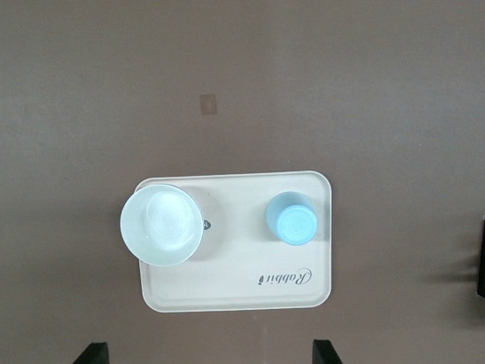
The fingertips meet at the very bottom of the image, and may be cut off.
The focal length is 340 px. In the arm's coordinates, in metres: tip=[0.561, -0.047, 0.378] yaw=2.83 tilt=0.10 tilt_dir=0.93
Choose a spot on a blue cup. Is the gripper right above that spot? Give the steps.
Blue cup: pixel (291, 217)
Where the gripper would land: (236, 210)
Error right in the picture ~ 0.075 m
Error up in the picture ~ 0.004 m
Picture right, in the arm's axes = (cos(yaw), sin(yaw)) = (cos(2.83), sin(2.83)) = (-0.952, 0.307)
Picture up, in the arm's axes = (-sin(yaw), cos(yaw)) = (-0.307, -0.952)
Move = error right * picture right + error up * picture up = 0.075 * (-0.952, 0.307) + 0.004 * (-0.307, -0.952) = (-0.073, 0.019) m
Target = tip + move = (0.561, -0.047) + (-0.073, 0.019) = (0.488, -0.028) m
Length of the move = sqrt((-0.073)**2 + 0.019**2) = 0.075 m
Lined up (within 0.02 m)? 0.075 >= 0.02, so no
